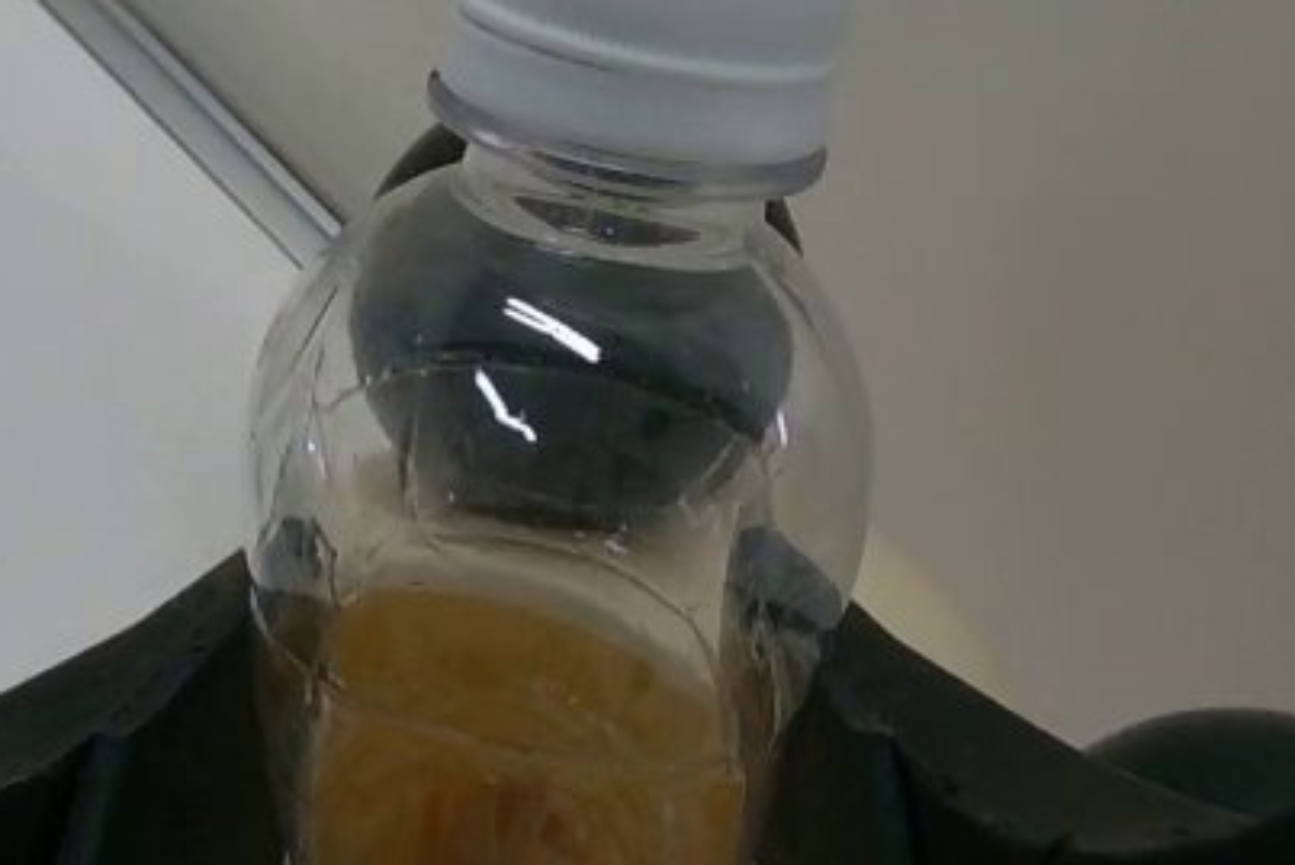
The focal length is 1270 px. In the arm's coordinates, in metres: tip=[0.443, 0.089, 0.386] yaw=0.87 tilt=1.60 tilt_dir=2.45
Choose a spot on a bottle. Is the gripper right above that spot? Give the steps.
Bottle: at (535, 657)
Spot straight below the gripper: (525, 554)
Gap right in the picture ≈ -0.007 m
Gap up in the picture ≈ -0.028 m
Picture right, in the arm's axes = (cos(yaw), sin(yaw)) = (cos(0.87), sin(0.87)) = (0.645, 0.764)
Picture up, in the arm's axes = (-sin(yaw), cos(yaw)) = (-0.764, 0.645)
Move = gap right × picture right + gap up × picture up = -0.007 × (0.645, 0.764) + (-0.028) × (-0.764, 0.645) = (0.017, -0.023) m
Goal = tip + move = (0.443, 0.089) + (0.017, -0.023) = (0.460, 0.066) m
Length of the move = √(0.017² + (-0.023)²) = 0.029 m
Lined up (within 0.02 m)? 0.029 ≥ 0.02, so no
